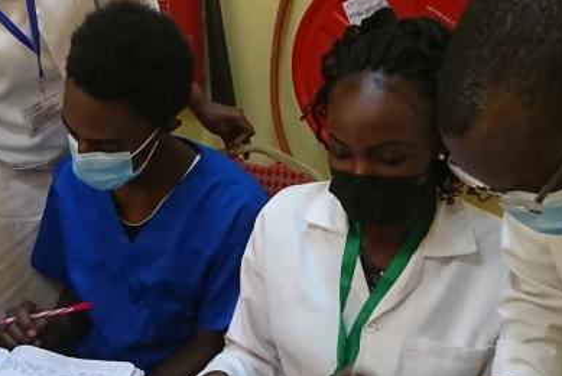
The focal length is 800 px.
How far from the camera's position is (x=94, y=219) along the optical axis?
4.63 feet

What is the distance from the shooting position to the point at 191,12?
2.41 metres

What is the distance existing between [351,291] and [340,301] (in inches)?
0.9

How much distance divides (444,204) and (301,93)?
1157 millimetres

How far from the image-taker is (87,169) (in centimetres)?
131

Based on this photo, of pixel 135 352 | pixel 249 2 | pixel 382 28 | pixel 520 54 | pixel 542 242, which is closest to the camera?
pixel 520 54

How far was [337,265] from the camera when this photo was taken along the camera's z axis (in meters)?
1.20

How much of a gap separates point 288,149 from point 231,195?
3.75 feet

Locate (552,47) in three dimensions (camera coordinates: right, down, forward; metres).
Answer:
(0.23, -0.12, 0.68)

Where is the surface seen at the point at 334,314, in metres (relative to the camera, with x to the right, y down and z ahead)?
(0.08, 0.18, 1.17)

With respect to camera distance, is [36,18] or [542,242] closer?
[542,242]

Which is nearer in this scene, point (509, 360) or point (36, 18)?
point (509, 360)

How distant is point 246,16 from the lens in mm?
2456

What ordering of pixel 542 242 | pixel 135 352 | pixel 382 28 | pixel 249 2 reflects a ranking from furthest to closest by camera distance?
1. pixel 249 2
2. pixel 135 352
3. pixel 382 28
4. pixel 542 242

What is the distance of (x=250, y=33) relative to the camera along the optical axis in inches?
97.2

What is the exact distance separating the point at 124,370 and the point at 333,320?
0.32 m

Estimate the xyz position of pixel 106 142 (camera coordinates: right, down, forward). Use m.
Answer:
(-0.29, -0.07, 1.29)

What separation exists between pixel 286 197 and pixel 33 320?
1.58ft

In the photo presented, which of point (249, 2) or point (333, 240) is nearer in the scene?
point (333, 240)

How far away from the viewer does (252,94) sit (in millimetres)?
2549

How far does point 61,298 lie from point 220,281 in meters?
0.35

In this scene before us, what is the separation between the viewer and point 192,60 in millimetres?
1398

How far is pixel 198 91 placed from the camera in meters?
1.60
